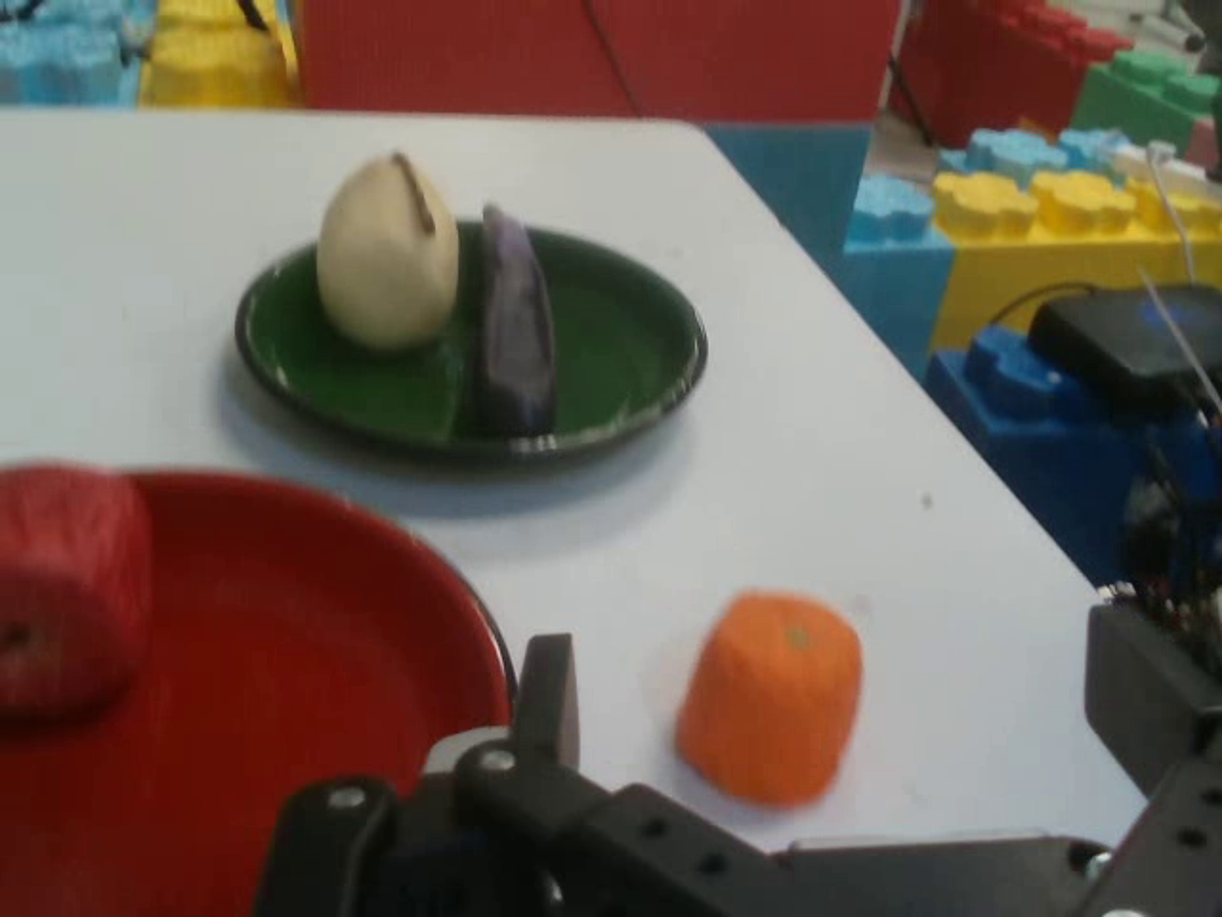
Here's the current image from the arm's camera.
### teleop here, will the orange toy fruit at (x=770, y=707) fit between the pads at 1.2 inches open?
No

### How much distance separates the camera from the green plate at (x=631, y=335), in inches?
Depth: 23.9 inches.

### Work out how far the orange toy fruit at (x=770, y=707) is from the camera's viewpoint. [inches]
Roughly 14.3 inches from the viewpoint.

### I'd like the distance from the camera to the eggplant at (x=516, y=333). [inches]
Looks like 21.3 inches.

